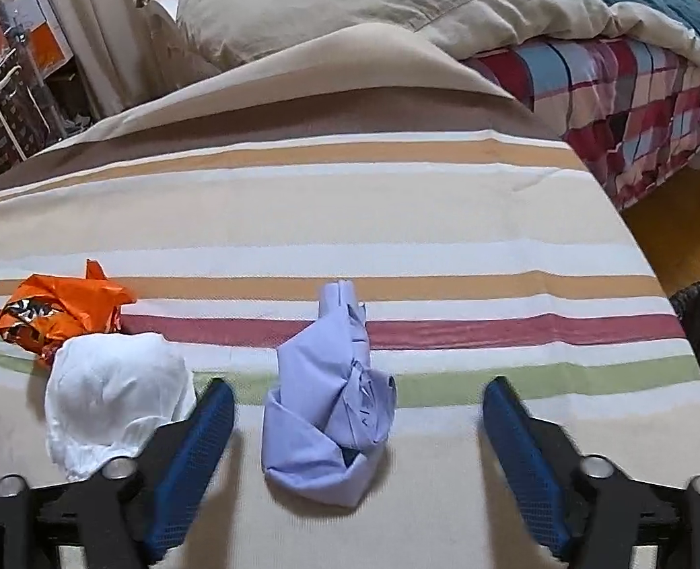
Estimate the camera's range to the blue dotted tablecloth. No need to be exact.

I'd need a view that shows the blue dotted tablecloth, and this one doesn't.

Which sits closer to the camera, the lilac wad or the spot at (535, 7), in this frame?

the lilac wad

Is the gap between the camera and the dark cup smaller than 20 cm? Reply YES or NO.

I'd need a view that shows the dark cup, and this one doesn't.

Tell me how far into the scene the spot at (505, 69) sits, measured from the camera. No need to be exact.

34 cm

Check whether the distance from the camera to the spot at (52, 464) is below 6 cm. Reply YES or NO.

NO

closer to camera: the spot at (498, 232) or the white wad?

the white wad

